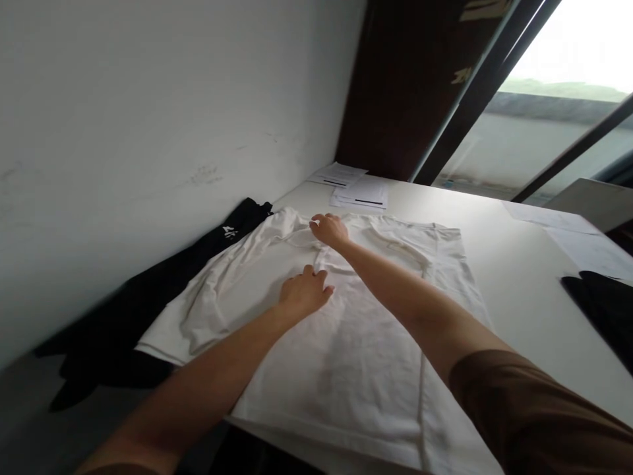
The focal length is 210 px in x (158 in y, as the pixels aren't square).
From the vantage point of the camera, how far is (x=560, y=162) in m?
1.516

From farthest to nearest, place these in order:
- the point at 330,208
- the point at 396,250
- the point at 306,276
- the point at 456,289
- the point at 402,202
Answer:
the point at 402,202
the point at 330,208
the point at 396,250
the point at 456,289
the point at 306,276

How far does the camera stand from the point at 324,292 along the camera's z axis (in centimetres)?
40.3

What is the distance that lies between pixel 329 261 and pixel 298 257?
0.082 meters

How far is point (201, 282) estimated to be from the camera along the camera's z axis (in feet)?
1.403

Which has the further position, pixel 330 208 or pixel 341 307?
pixel 330 208

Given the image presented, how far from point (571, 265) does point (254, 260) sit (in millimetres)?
907

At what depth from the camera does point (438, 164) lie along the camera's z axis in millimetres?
1764

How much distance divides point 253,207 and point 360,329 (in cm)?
48.3

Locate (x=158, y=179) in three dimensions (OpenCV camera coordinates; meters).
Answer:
(-0.344, -0.168, 0.444)

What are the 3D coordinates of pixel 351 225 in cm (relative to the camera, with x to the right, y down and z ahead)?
(10.9, -4.9, 64.3)

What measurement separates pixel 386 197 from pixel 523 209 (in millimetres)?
634

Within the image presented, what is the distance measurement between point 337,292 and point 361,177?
0.782 metres

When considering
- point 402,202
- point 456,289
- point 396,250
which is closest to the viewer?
point 456,289

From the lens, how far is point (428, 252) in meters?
0.590

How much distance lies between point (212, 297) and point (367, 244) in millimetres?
428

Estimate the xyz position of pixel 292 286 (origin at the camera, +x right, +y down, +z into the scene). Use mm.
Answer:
(-45, 121, 384)

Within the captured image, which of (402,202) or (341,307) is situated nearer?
(341,307)

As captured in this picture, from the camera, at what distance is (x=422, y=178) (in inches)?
74.53

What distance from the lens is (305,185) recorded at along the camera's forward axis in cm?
87.1

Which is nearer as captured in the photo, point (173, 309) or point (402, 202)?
point (173, 309)

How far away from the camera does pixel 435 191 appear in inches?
37.92

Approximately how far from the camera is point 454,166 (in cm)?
258.1
